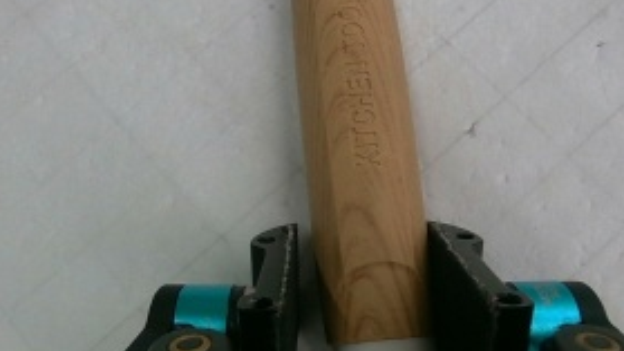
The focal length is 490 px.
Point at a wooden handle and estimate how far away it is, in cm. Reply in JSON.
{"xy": [367, 220], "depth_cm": 8.2}
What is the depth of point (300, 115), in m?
0.110
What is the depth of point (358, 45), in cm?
8.9
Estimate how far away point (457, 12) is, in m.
0.116
